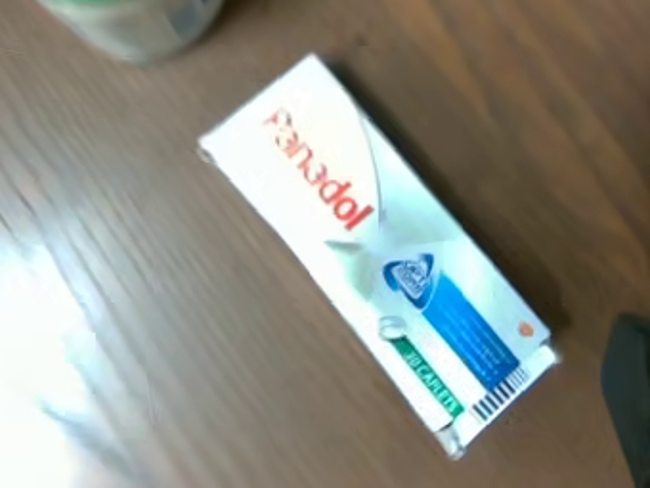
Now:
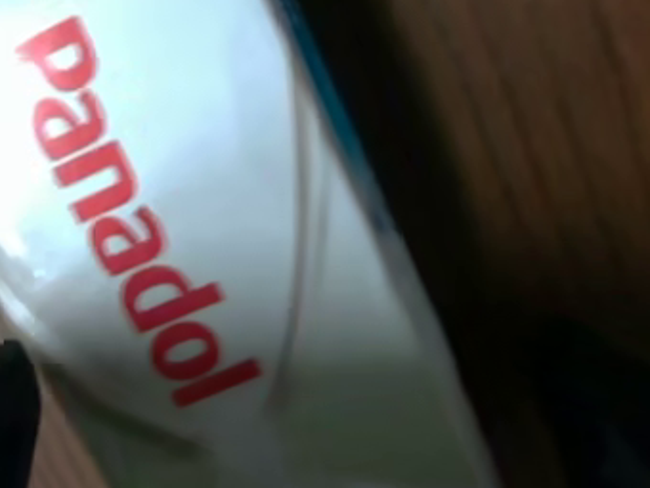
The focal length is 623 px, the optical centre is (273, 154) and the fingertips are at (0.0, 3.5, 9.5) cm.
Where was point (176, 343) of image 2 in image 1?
[341, 206]
